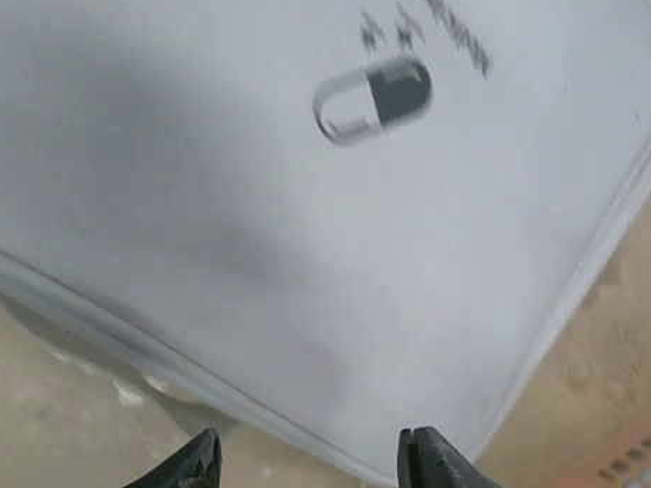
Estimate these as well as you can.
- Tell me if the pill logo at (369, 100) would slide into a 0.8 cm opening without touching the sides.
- No.
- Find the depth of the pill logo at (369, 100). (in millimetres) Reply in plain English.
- From where the picture was taken, the pill logo at (369, 100) is about 186 mm away.
